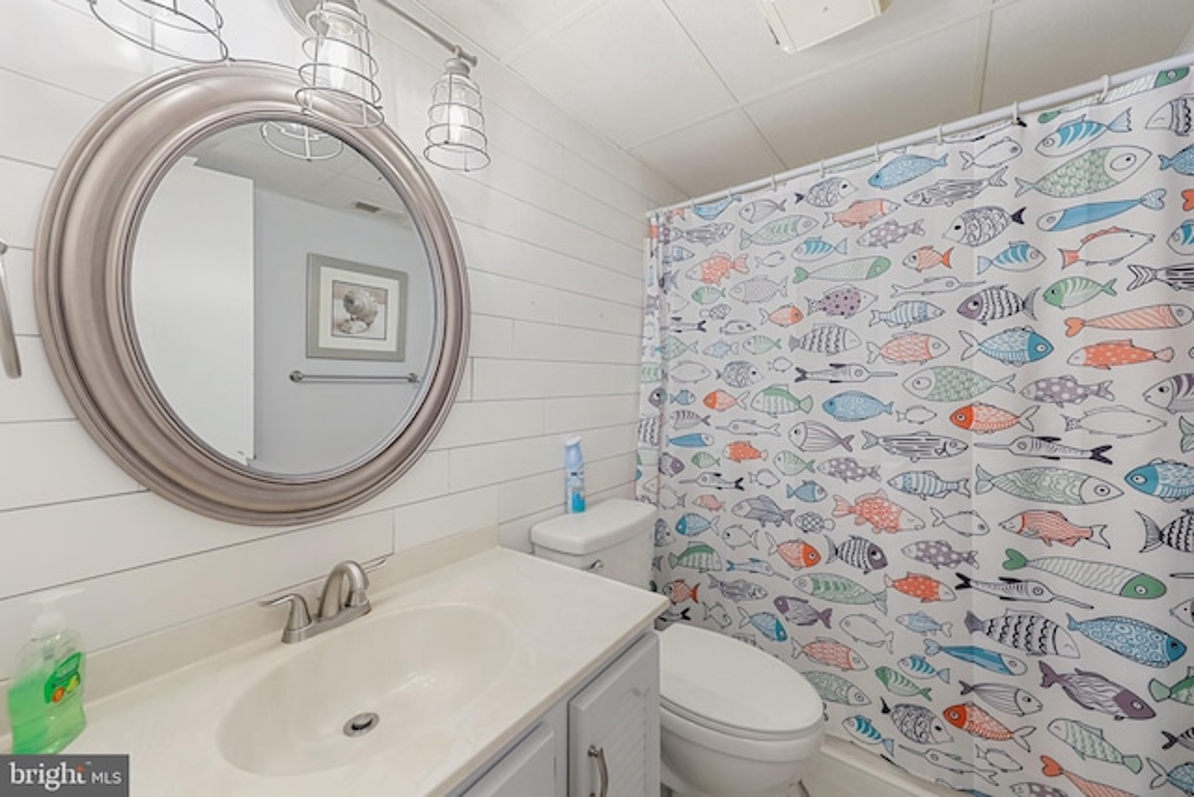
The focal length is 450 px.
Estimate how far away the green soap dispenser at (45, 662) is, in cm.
57.8
